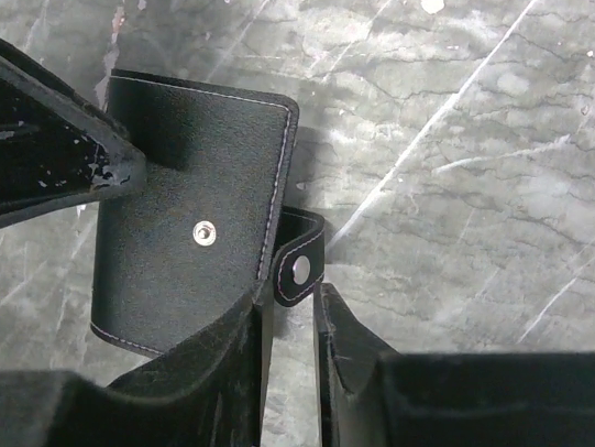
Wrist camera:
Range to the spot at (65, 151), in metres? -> Approximately 0.139 m
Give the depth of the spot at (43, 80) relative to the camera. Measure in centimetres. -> Approximately 14.8 cm
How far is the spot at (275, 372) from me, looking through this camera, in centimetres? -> Approximately 20.2 cm
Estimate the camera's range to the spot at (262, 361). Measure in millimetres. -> Approximately 123 mm
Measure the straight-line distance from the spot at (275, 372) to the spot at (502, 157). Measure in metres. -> Approximately 0.124 m
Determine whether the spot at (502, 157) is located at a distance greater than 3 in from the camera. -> Yes
